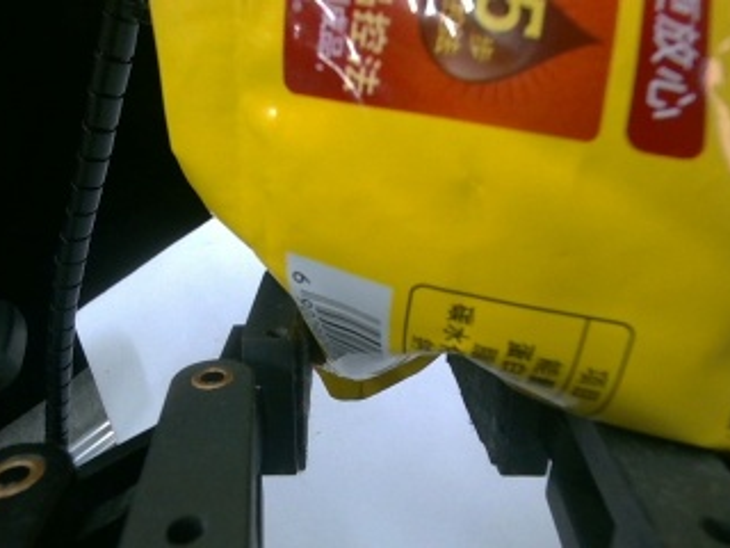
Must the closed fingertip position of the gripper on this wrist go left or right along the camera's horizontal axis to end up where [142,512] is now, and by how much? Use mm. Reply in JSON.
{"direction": "left", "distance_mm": 27}

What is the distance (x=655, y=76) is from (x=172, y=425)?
6.6 centimetres

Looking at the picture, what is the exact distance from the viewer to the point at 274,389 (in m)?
0.076

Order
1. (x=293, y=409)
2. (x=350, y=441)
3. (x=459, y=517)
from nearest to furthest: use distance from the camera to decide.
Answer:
(x=293, y=409) → (x=459, y=517) → (x=350, y=441)

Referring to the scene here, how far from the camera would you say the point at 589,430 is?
64 mm

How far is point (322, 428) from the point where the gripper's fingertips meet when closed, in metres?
0.175

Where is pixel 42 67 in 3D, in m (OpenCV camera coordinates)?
(-0.477, -0.305, 0.707)

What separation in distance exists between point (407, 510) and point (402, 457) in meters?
0.025

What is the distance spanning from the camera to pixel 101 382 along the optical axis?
34.9cm

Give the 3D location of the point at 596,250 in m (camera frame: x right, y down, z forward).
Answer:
(0.024, -0.003, 0.053)

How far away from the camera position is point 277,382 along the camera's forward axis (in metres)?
0.076

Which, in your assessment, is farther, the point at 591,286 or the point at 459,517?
the point at 459,517

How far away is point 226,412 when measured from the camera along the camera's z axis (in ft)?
0.211

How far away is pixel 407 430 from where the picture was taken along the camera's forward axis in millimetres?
252

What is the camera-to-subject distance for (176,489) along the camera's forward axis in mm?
53

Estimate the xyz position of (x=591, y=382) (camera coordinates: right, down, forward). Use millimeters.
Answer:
(26, 13, 59)

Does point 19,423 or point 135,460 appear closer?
point 135,460

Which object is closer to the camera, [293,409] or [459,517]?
[293,409]

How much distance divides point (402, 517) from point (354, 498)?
25 mm

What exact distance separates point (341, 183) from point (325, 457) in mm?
225

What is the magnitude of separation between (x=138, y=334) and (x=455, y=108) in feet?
1.230

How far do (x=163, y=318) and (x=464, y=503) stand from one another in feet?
0.861

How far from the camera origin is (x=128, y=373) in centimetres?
34.7

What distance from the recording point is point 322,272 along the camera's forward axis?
6.2 centimetres

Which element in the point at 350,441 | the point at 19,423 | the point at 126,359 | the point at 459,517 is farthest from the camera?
the point at 19,423

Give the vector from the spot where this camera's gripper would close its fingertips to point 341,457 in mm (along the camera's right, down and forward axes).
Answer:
(-16, 87, 140)

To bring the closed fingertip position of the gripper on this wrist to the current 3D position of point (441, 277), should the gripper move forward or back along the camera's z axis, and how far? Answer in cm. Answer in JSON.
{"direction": "back", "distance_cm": 5.5}
